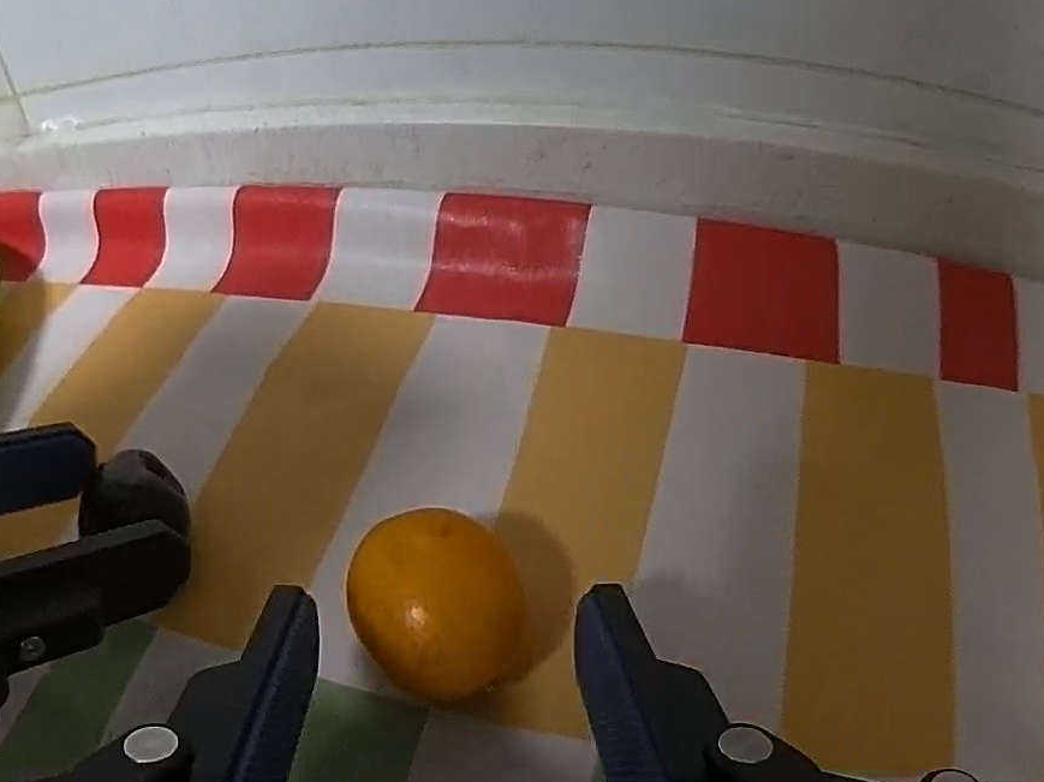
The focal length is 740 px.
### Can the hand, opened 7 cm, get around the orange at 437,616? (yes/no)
Yes.

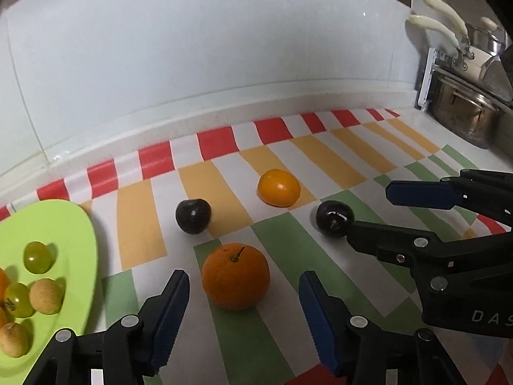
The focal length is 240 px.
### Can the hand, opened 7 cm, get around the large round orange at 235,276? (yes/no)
Yes.

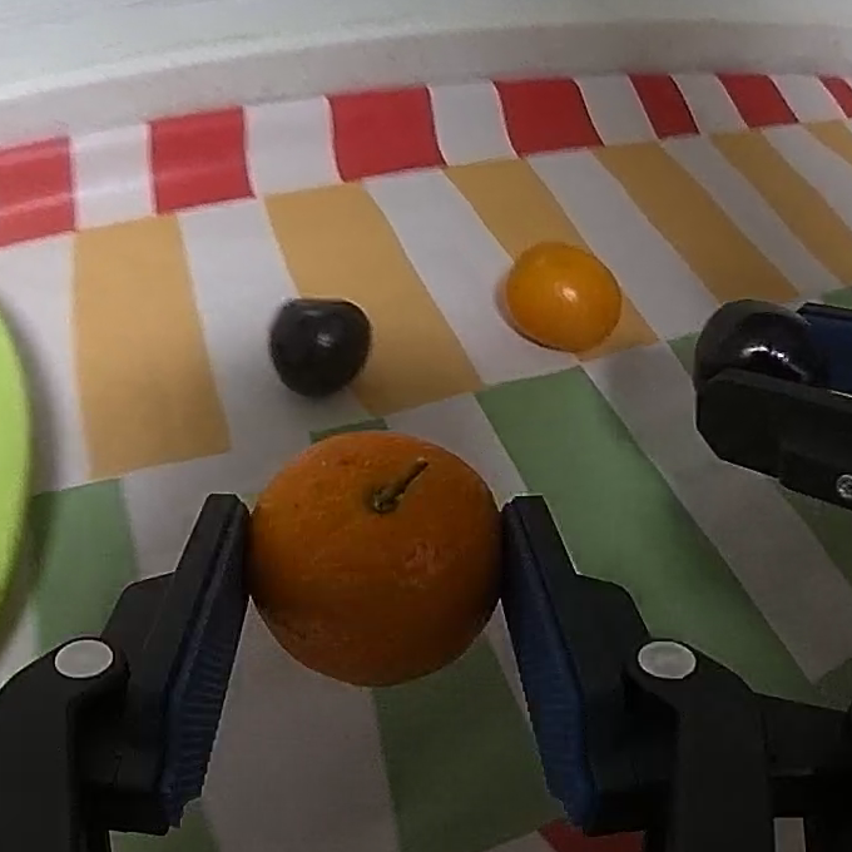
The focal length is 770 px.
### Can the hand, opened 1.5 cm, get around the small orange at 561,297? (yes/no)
No.

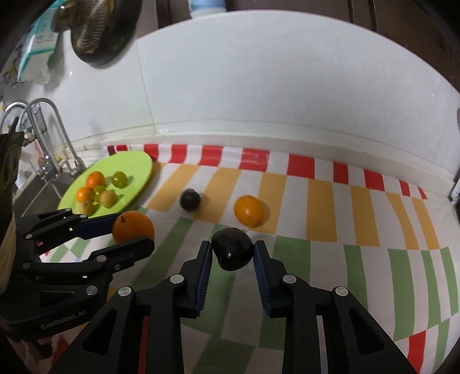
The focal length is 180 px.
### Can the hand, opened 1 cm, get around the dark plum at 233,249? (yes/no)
No.

